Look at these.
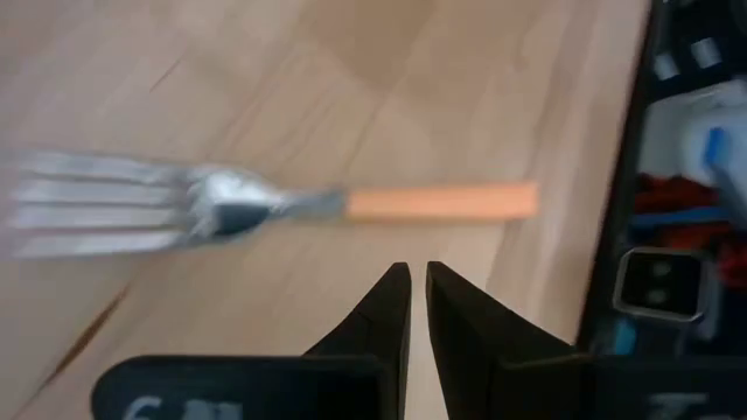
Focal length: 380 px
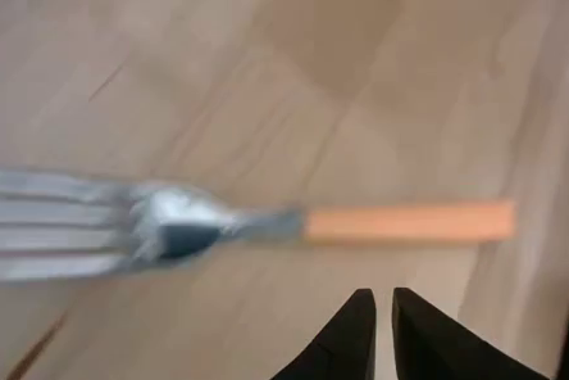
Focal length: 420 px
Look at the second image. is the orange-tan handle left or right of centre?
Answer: Right.
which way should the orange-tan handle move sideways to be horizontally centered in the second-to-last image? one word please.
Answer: Left.
